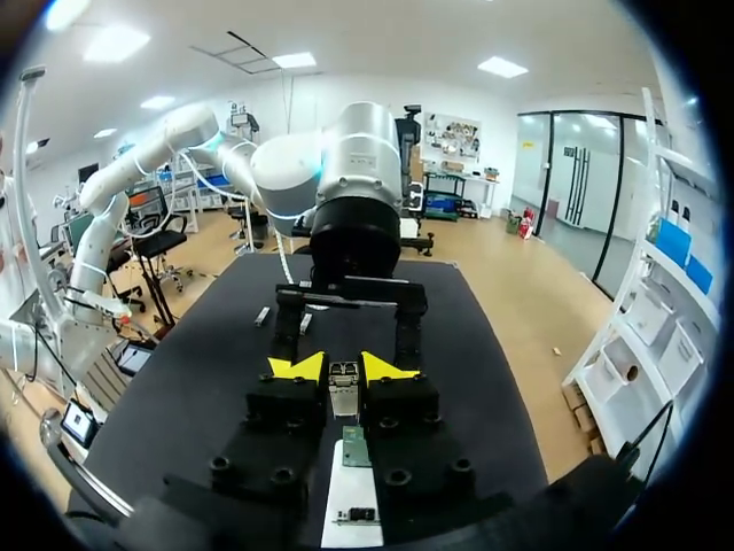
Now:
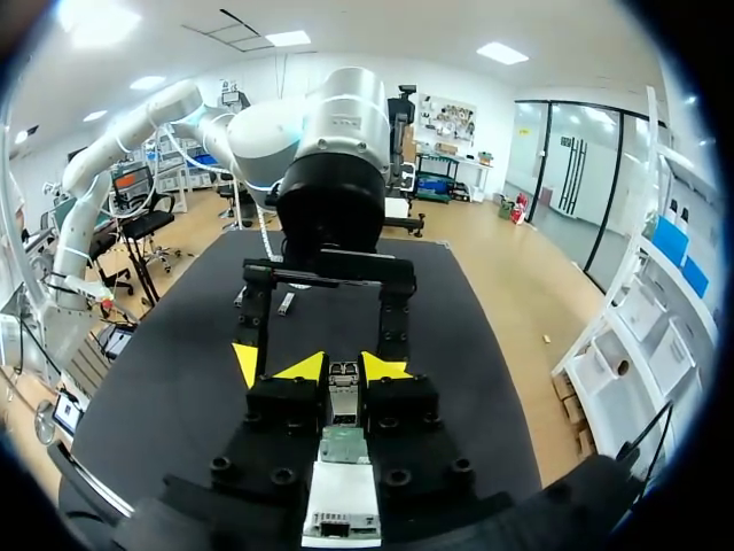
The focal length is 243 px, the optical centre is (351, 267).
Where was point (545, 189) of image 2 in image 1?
[551, 201]
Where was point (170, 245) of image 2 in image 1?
[182, 264]
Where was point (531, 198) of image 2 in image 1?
[538, 211]
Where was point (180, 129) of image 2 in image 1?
[198, 154]
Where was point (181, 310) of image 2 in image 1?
[203, 328]
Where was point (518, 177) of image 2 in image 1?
[525, 191]
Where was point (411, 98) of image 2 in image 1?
[416, 117]
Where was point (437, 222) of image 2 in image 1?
[446, 240]
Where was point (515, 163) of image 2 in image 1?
[521, 177]
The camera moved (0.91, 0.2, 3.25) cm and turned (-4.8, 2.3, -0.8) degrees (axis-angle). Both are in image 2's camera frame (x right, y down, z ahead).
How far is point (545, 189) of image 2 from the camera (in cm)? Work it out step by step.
In image 1: (551, 201)
Lens distortion: too large to triangulate
Depth by eye ≈ 292.7 cm
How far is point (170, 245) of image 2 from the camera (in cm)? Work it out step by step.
In image 1: (182, 264)
Lens distortion: too large to triangulate
Depth by eye ≈ 213.6 cm
